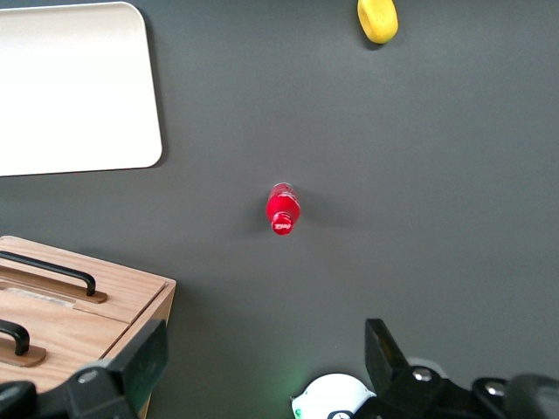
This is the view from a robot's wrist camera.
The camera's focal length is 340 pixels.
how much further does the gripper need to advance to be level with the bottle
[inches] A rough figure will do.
About 12 in along the axis.
